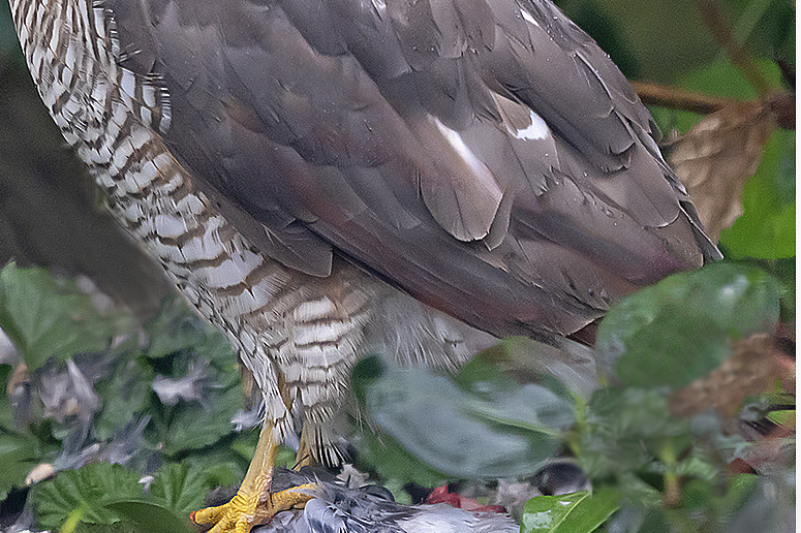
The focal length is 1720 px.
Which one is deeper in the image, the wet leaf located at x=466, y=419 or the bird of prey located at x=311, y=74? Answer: bird of prey
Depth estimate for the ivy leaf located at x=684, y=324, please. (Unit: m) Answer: 0.415
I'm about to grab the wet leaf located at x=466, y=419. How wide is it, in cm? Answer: 2.7
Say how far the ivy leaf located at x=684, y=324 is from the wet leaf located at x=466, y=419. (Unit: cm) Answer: 5.8
